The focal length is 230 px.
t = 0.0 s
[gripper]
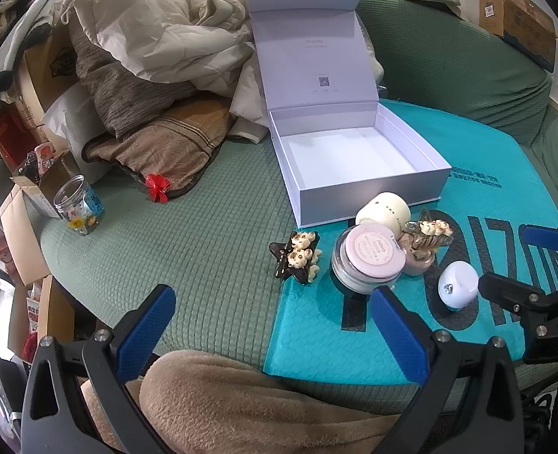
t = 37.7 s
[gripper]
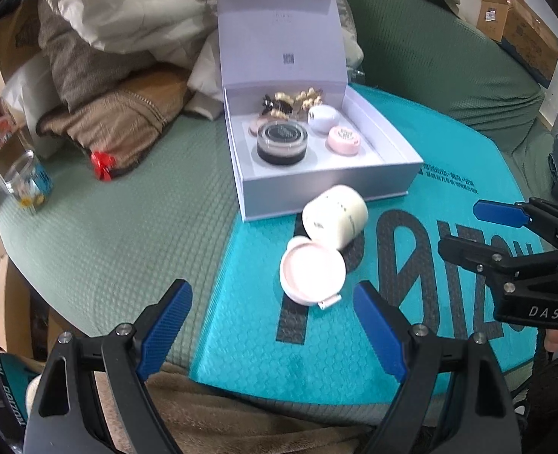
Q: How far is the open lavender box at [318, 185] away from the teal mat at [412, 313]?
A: 16.3 cm
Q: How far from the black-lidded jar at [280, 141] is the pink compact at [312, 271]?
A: 15.9 cm
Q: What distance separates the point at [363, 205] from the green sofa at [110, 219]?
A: 28.4 cm
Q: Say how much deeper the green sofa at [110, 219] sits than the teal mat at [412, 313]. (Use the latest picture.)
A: 3.4 cm
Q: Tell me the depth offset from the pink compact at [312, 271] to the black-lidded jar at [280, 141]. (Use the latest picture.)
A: 6.9 cm
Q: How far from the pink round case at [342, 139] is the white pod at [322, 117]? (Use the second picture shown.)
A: 4.7 cm
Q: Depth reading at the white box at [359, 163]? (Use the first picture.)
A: 34.0 cm
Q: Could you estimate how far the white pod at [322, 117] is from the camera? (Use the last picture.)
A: 30.3 cm
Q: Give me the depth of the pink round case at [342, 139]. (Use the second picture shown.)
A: 29.0 cm
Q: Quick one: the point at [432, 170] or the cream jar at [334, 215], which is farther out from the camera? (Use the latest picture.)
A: the point at [432, 170]
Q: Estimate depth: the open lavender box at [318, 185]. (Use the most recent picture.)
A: 22.1 cm
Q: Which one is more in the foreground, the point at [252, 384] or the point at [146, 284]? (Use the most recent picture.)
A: the point at [252, 384]
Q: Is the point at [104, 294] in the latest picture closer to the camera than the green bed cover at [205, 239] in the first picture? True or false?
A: true
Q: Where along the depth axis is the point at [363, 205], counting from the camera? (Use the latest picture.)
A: 20.2 cm
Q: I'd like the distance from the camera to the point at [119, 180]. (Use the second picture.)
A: 26.4 cm
